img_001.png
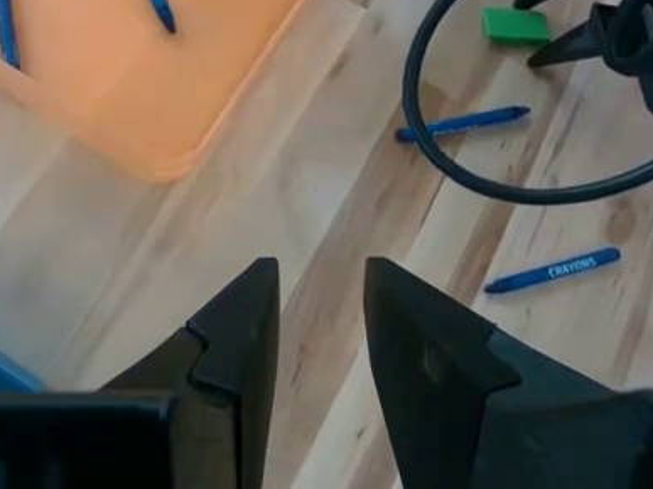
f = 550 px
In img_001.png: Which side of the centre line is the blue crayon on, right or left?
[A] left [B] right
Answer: [B]
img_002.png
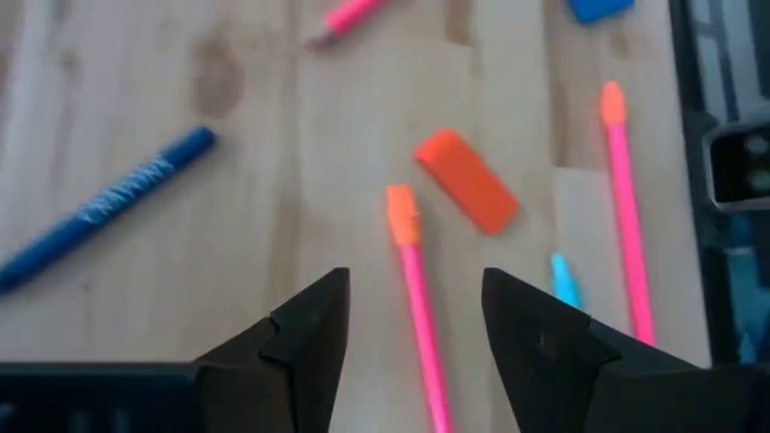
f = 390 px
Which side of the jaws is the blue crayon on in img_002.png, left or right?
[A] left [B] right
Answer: [A]
